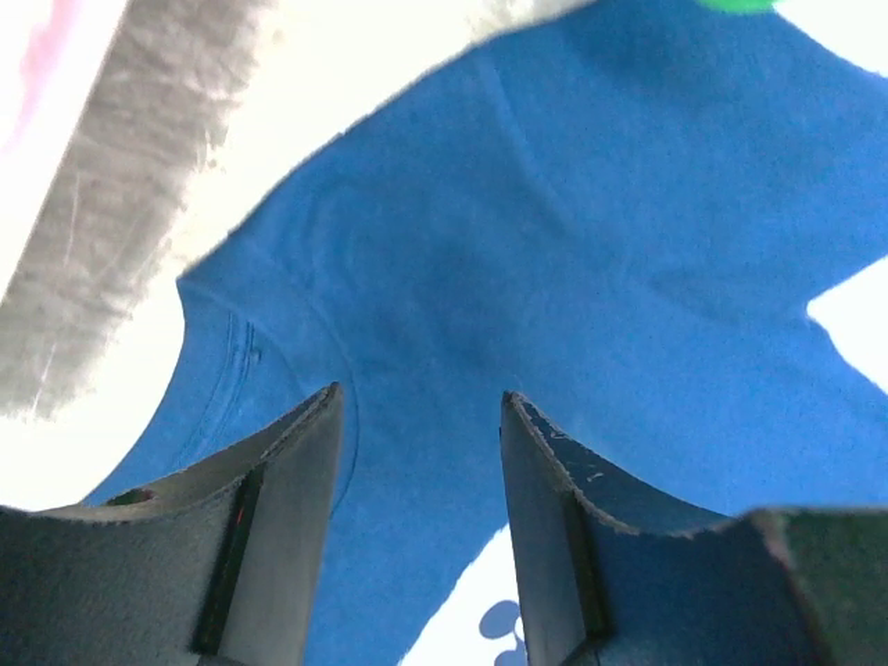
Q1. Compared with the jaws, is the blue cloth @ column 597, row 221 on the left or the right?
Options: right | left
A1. right

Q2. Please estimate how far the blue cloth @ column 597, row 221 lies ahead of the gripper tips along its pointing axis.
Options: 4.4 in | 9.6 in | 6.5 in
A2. 4.4 in

